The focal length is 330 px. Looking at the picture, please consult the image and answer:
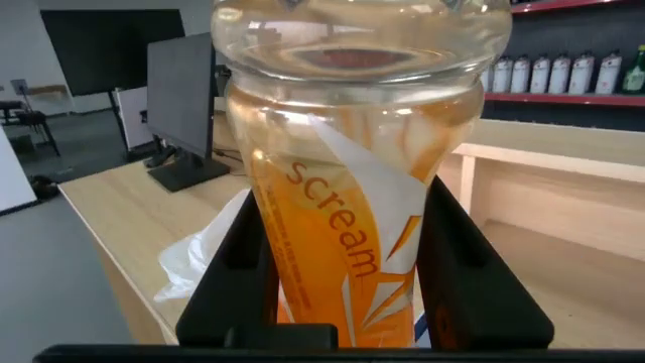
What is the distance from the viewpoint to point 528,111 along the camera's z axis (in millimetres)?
1763

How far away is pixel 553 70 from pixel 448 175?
145.6 centimetres

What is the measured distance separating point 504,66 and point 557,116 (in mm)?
379

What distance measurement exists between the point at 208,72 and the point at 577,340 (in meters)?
0.801

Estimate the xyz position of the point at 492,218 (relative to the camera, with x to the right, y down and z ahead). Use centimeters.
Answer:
(30.8, 6.1, 58.1)

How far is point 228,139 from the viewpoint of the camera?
1167 mm

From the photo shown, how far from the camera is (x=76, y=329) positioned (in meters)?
1.753

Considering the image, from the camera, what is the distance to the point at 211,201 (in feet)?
2.483

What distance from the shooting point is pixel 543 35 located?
1659mm

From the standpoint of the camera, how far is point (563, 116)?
165.4 centimetres

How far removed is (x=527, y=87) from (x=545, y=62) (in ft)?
0.481

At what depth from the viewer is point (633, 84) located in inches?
54.32

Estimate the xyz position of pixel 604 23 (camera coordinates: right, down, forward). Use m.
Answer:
(1.312, -0.746, 1.482)

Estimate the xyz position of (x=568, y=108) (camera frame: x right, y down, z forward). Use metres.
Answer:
(1.260, -0.387, 1.627)

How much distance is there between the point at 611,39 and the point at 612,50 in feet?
0.168

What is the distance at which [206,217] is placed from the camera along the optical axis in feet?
2.247

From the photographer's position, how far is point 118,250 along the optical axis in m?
0.601
